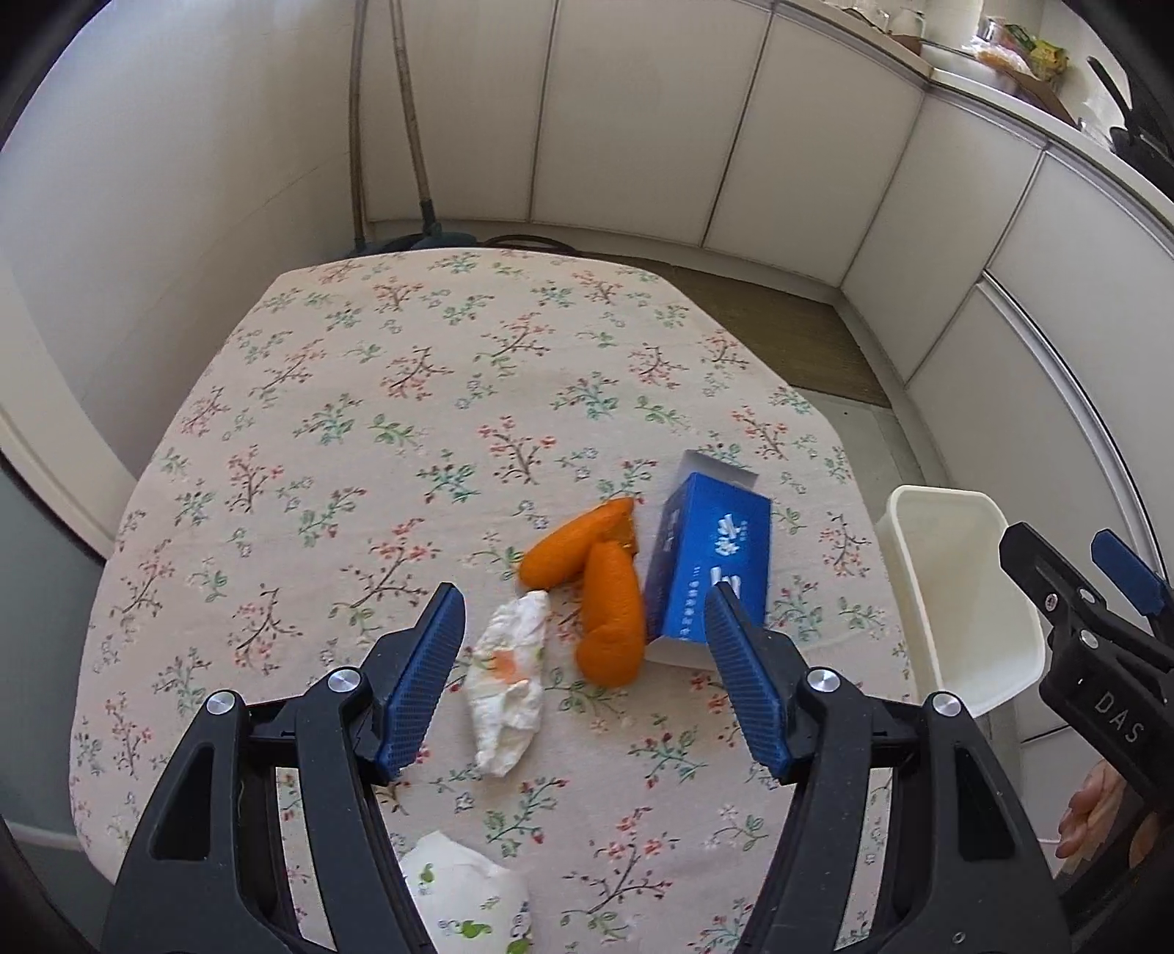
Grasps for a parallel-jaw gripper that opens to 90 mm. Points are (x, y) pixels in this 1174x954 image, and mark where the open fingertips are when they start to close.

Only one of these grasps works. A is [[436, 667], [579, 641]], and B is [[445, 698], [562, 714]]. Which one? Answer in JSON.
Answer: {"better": "B", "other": "blocked"}

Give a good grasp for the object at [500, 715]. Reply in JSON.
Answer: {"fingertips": [[450, 677], [561, 691]]}

